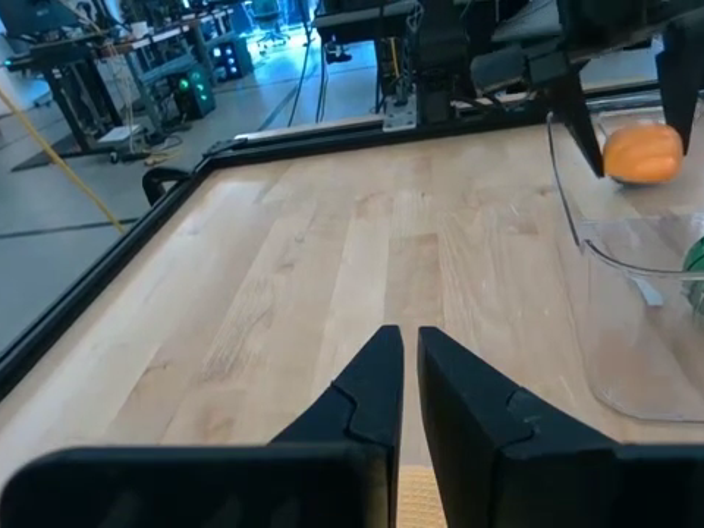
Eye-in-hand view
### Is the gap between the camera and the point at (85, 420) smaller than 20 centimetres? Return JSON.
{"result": false}

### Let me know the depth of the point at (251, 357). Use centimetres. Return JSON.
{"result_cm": 36.9}

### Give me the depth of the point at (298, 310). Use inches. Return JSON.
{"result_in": 16.1}

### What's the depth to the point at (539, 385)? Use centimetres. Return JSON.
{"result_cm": 29.3}

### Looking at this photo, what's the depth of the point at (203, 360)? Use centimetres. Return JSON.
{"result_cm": 37.9}

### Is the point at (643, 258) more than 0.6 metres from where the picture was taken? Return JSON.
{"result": false}

